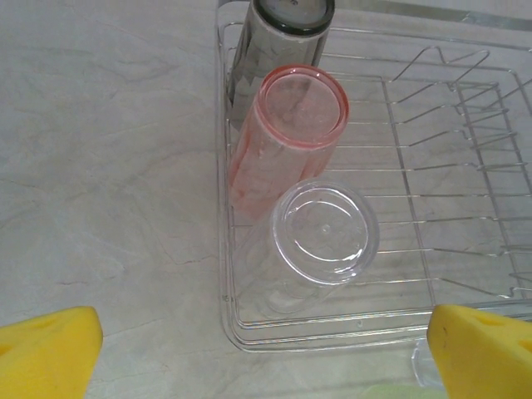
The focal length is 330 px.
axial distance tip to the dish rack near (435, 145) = 33.8 cm.
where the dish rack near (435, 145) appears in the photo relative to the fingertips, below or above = Above.
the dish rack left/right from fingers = Right 22.4 cm.
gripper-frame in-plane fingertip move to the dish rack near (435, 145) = Right 22.4 cm, then down 4.8 cm.
